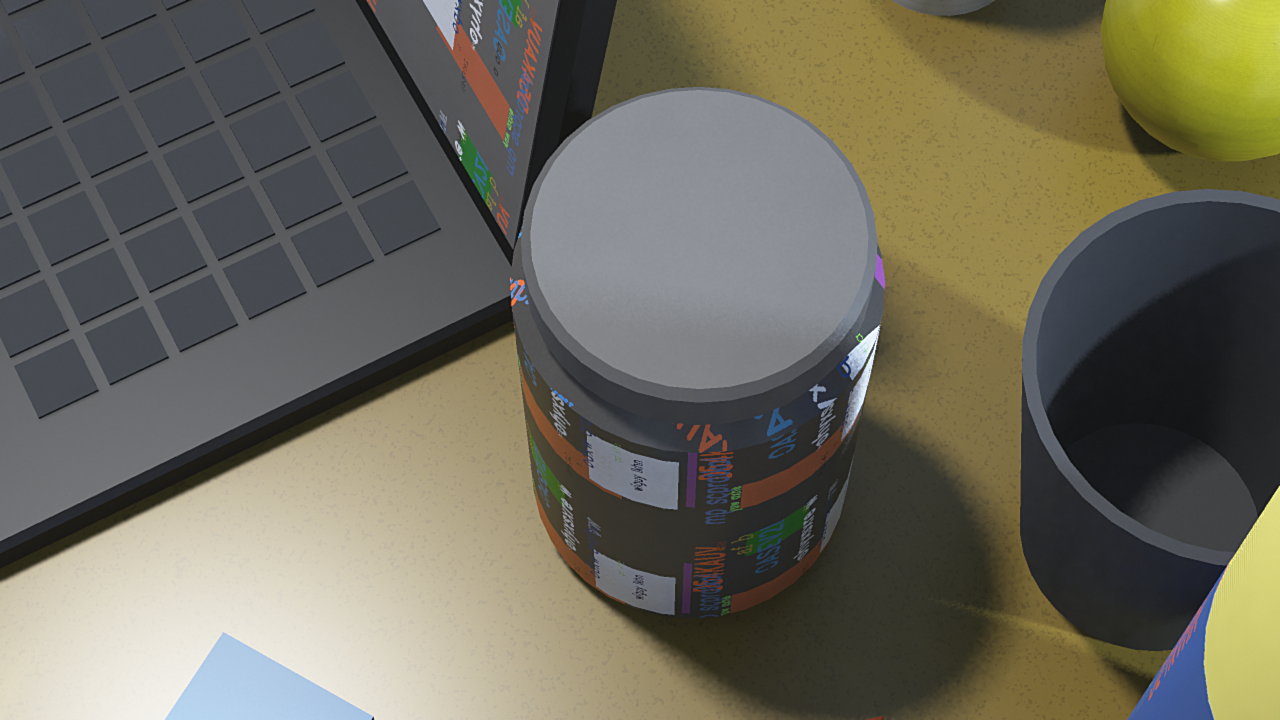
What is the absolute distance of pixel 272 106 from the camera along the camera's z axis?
0.618 meters

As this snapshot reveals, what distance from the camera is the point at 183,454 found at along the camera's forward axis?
577 mm

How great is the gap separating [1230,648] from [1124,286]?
6.15 inches

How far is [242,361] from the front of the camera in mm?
587

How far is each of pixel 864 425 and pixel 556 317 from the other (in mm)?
151

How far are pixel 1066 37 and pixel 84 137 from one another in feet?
0.869

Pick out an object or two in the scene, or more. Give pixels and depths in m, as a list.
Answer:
- jar (695, 346): 0.460 m

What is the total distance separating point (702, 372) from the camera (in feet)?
1.500

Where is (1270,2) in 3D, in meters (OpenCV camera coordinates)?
(0.153, -0.087, 0.569)

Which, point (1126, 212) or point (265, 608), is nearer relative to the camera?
point (1126, 212)

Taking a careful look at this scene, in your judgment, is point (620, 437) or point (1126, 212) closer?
point (620, 437)

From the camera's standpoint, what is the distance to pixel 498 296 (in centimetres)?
59.5

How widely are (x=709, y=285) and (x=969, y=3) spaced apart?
0.683ft

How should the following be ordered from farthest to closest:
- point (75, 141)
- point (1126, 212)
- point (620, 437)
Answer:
point (75, 141), point (1126, 212), point (620, 437)

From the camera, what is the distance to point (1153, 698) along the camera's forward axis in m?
0.459

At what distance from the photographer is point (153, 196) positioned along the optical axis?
60.6 cm

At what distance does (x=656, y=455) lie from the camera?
1.560 feet

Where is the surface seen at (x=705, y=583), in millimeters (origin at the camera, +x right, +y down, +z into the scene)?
(15, 52, 543)
